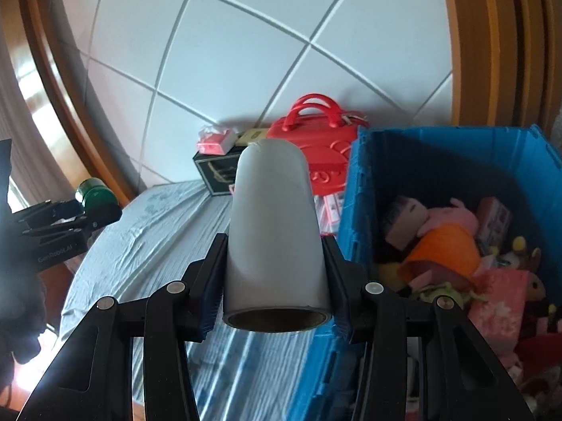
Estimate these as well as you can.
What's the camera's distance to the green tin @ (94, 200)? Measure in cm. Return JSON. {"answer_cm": 19.5}
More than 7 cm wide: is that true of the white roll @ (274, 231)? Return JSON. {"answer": false}
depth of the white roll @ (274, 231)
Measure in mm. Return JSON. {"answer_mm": 99}
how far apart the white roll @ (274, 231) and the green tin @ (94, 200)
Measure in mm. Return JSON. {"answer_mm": 202}
